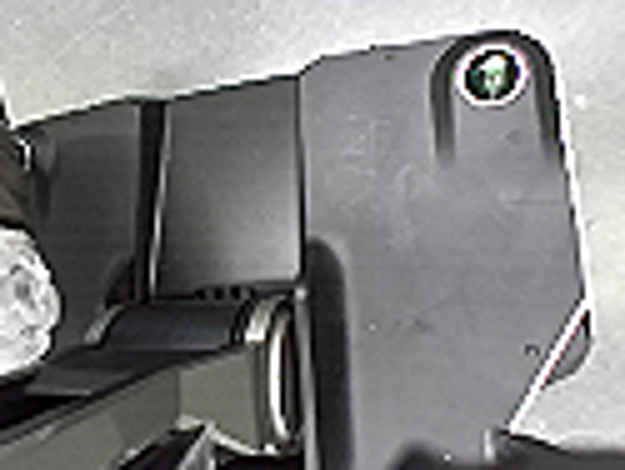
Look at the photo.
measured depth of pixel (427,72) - 417 millimeters.
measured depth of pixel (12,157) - 307 millimeters.
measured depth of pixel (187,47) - 786 millimeters.
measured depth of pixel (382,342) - 387 millimeters.
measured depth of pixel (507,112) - 395 millimeters.
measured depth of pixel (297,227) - 456 millimeters.
